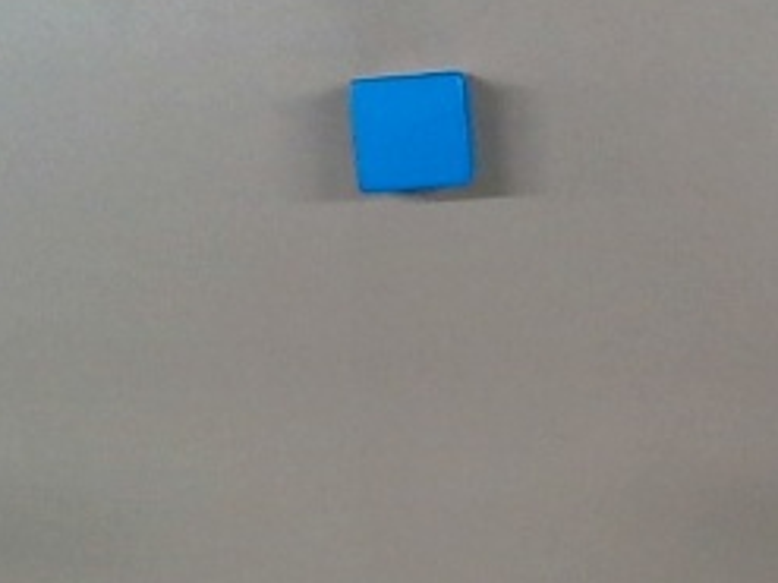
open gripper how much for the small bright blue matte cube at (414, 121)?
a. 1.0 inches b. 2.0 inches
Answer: b
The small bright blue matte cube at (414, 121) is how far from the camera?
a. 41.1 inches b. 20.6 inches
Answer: b
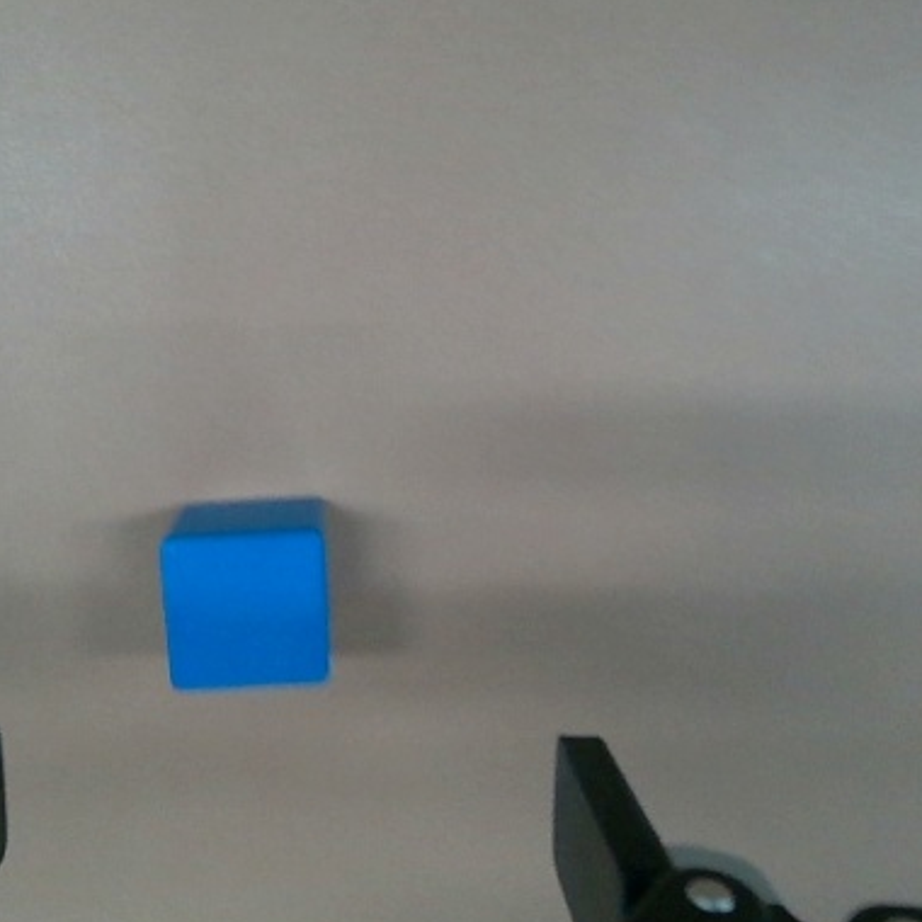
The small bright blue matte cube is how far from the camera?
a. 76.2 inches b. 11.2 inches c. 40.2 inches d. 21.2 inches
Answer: b
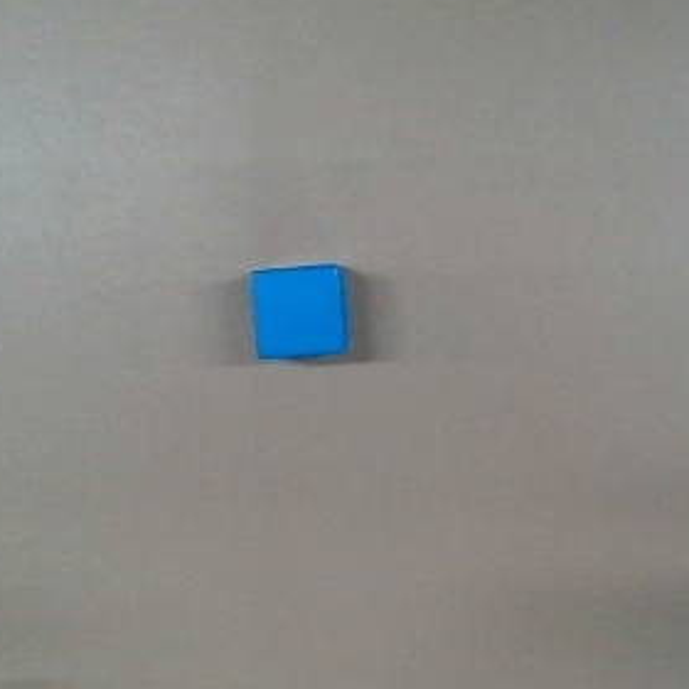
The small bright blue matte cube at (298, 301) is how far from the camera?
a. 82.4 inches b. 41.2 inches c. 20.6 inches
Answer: c
